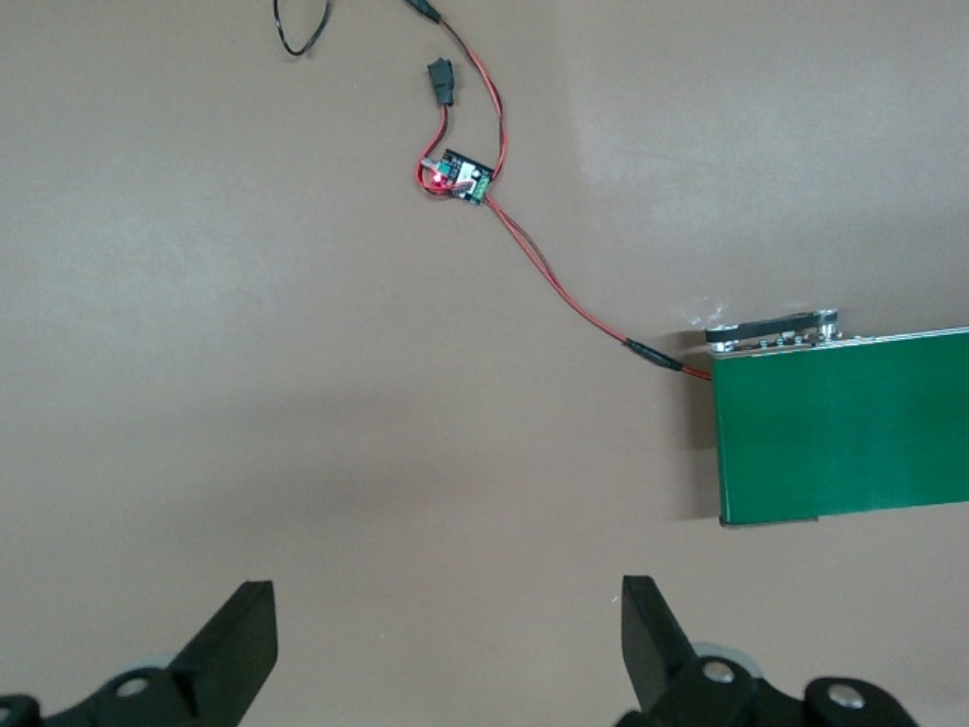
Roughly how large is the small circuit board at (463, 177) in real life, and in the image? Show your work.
Real size ≈ 4.9 cm
Edge pixels: (437, 167), (486, 187)
Size in pixels = √((486 - 437)² + (187 - 167)²) = 53 px
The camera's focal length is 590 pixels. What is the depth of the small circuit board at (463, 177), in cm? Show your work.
Depth = focal length × real size / size in pixels = 590 × 4.9 / 53 = 54.5 cm
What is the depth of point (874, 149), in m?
0.523
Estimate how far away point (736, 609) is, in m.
0.600
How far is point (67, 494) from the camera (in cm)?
61.8
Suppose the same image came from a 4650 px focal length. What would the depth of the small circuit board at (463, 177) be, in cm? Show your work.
Depth = focal length × real size / size in pixels = 4650 × 4.9 / 53 = 429.9 cm
